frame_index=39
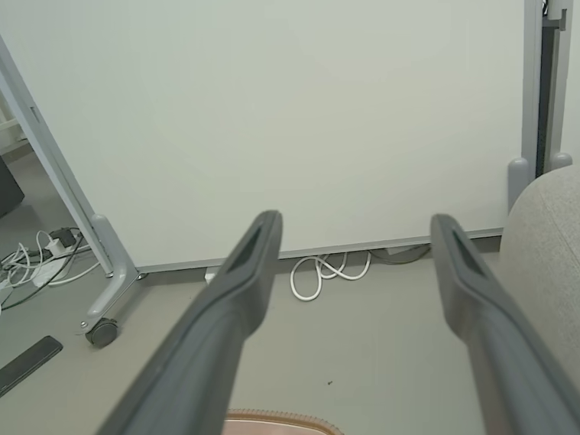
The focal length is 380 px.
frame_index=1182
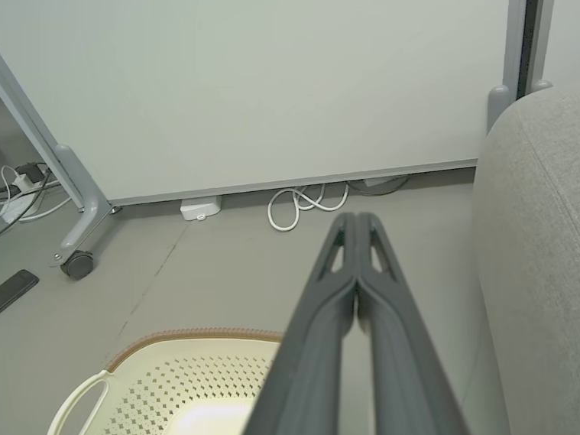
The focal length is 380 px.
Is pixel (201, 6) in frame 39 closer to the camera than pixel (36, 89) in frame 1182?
Yes.
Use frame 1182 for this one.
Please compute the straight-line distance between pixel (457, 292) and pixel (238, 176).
540 mm.
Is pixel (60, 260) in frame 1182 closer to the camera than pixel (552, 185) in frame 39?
No.
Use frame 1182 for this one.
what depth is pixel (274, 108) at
755 mm.
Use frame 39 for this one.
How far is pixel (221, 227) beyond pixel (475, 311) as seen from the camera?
831 mm.
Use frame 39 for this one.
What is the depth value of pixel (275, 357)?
738 mm.
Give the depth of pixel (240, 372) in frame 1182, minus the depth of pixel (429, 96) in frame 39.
-106 mm.
